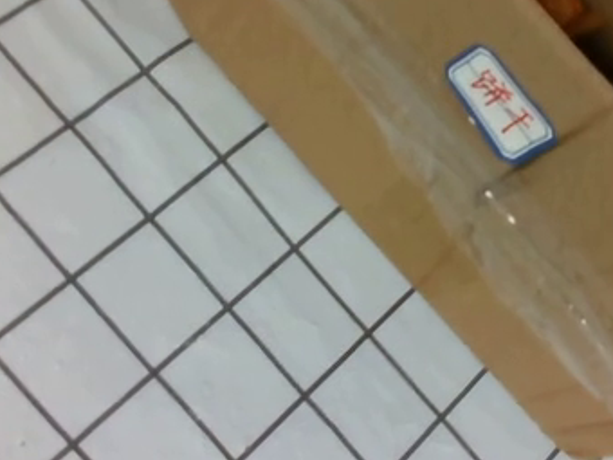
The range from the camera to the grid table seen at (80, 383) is 41.4 centimetres.
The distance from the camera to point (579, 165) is 31.4 centimetres.
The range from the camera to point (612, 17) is 52.3 centimetres.
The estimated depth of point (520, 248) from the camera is 35.9 centimetres.
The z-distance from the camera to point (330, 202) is 46.5 centimetres.
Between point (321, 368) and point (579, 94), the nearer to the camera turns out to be point (579, 94).
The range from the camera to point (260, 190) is 45.6 centimetres.
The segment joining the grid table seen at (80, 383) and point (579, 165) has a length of 20.6 centimetres.
